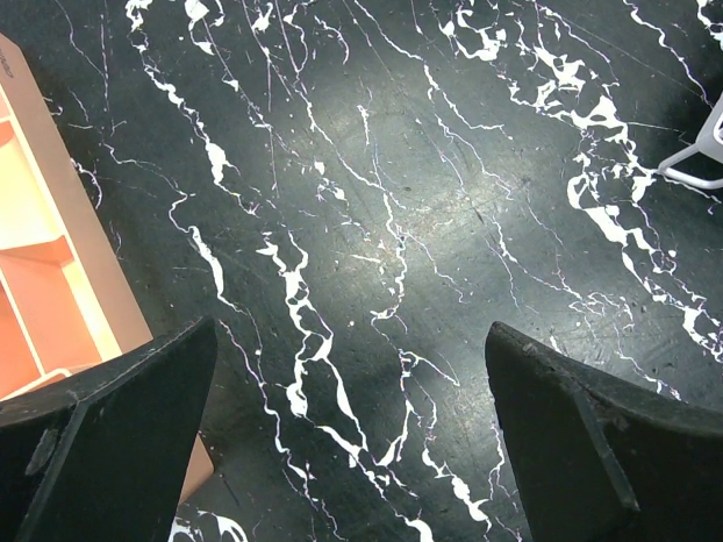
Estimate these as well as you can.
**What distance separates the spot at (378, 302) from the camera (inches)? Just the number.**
11.1

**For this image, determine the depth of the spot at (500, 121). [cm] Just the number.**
29.0

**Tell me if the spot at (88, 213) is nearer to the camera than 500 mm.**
yes

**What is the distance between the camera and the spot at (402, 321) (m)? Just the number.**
0.280

